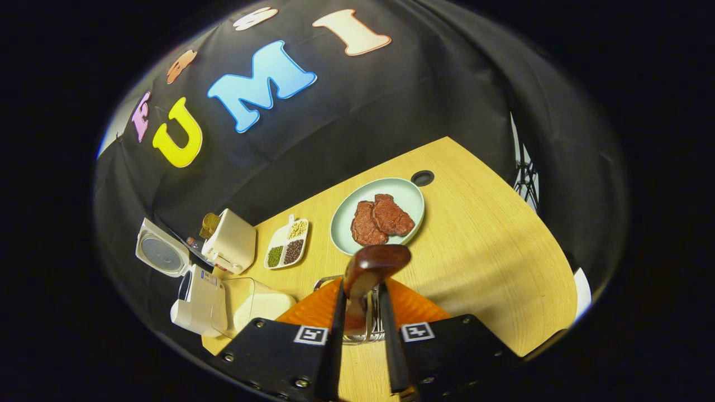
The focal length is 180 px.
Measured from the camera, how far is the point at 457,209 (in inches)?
10.60

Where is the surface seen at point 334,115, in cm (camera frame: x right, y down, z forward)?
(-7.2, -31.2, 48.6)

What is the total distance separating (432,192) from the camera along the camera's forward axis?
1.060 feet

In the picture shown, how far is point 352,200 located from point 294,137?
0.335 meters

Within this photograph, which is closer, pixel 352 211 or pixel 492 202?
pixel 492 202

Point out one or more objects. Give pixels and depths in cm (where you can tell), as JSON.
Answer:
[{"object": "rice cooker", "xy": [201, 301]}, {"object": "wooden spoon", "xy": [375, 261], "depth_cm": 7.7}, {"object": "plate", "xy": [340, 223], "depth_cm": 37.6}, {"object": "wire chopstick holder", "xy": [370, 326]}, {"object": "table", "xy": [491, 262], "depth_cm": 18.1}]

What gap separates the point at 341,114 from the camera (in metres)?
0.485

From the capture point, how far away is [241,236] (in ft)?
1.605

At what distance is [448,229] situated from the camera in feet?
0.835

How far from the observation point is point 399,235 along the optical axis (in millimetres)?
287

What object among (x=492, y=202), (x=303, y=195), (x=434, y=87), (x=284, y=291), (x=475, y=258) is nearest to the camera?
(x=475, y=258)

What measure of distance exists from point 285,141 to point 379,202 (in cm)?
41.2

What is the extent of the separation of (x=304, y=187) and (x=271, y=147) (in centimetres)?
21.0

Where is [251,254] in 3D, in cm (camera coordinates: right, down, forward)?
(-33.8, 17.9, 47.2)

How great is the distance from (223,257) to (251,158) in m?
0.396

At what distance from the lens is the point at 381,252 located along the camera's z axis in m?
0.080

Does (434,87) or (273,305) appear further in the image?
(434,87)

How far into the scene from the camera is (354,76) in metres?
0.399
